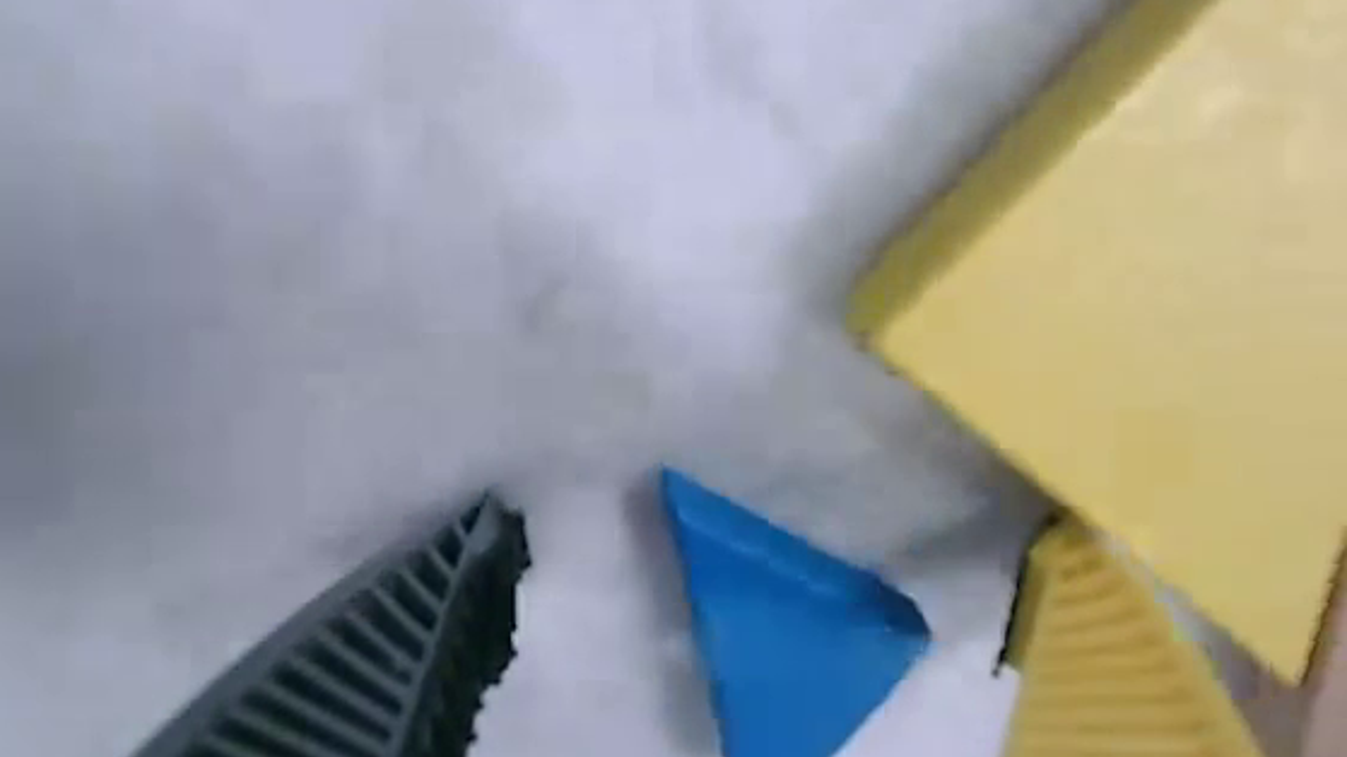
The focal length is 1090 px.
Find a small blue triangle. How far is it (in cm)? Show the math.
Pixel: (781, 654)
Edges: (701, 659), (917, 606)
Size in pixels = √((917 - 701)² + (659 - 606)²) = 222 px
True size ≈ 2.4 cm
Depth = focal length × true size / size in pixels = 1090 × 2.4 / 222 = 11.8 cm
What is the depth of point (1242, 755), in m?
0.08
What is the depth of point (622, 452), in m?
0.11
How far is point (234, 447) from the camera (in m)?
0.11
